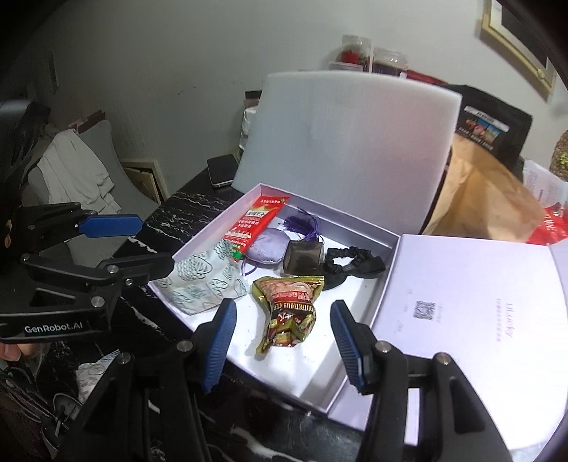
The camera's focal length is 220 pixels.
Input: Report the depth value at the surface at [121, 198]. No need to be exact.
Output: Depth: 751 millimetres.
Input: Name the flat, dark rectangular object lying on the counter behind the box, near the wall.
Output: a smartphone
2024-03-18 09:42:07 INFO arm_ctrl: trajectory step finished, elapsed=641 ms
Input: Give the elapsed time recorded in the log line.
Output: 641 ms
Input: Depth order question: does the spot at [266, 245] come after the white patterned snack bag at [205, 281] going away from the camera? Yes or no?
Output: yes
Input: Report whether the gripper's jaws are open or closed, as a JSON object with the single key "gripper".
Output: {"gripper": "open"}
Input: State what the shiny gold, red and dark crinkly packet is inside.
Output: an open white box
